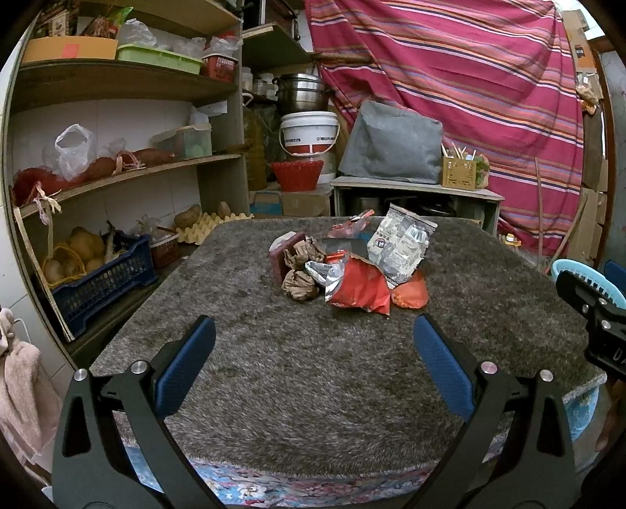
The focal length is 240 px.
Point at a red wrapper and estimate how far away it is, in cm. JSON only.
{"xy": [362, 287], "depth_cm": 27.3}
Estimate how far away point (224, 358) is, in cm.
22.7
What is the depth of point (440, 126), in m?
0.84
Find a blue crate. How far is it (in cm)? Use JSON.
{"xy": [135, 267], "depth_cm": 48.9}
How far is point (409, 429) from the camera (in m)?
0.14
